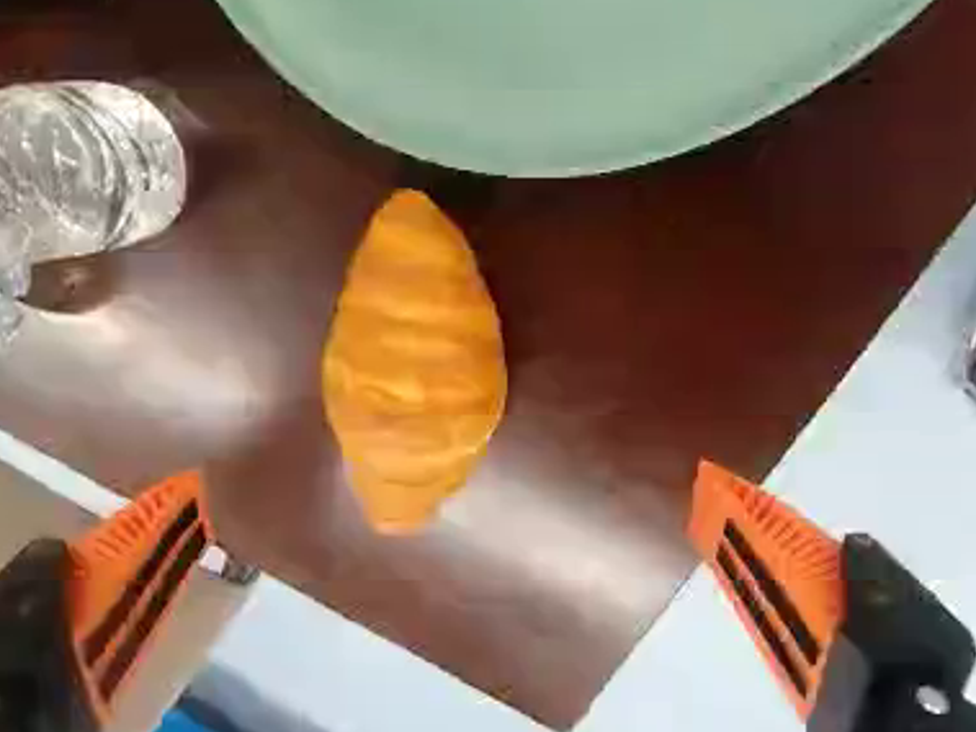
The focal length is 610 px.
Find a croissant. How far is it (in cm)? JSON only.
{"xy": [415, 351], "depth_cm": 20.6}
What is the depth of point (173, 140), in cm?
24.6
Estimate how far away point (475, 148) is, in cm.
19.3
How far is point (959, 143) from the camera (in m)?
0.167
